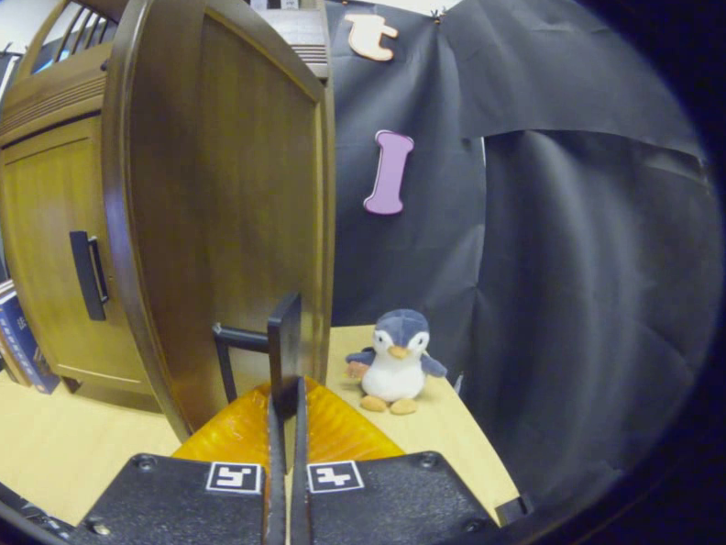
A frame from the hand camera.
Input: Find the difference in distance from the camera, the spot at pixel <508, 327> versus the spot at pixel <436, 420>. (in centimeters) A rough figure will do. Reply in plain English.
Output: The front-to-back separation from the spot at pixel <436, 420> back to the spot at pixel <508, 327> is 32 cm.
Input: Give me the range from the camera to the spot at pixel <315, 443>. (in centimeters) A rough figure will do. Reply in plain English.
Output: The scene depth at the spot at pixel <315, 443> is 8 cm.
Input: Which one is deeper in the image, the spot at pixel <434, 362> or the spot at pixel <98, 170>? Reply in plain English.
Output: Between the spot at pixel <98, 170> and the spot at pixel <434, 362>, the greater distance from the camera belongs to the spot at pixel <434, 362>.
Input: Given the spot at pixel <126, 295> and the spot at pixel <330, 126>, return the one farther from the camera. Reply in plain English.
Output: Of the spot at pixel <126, 295> and the spot at pixel <330, 126>, the more distant from the viewpoint is the spot at pixel <330, 126>.
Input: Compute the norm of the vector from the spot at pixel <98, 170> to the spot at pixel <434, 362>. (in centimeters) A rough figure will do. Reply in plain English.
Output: Measured point to point, the spot at pixel <98, 170> and the spot at pixel <434, 362> are 65 cm apart.
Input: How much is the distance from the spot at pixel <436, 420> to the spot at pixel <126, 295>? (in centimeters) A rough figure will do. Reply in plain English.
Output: The real-world distance between the spot at pixel <436, 420> and the spot at pixel <126, 295> is approximately 58 cm.
